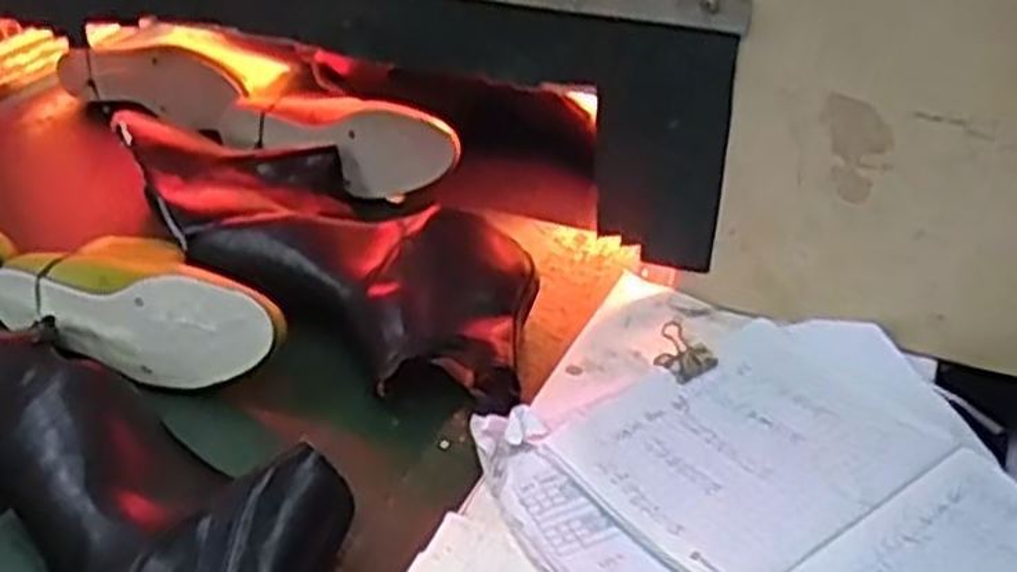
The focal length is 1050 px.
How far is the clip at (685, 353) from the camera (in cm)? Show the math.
Opposite edges: (663, 324), (712, 368)
Physical size ≈ 4.3 cm
Size in pixels = sqrt((712 - 663)^2 + (368 - 324)^2) = 66 px
Depth = focal length * physical size / size in pixels = 1050 * 4.3 / 66 = 68.4 cm
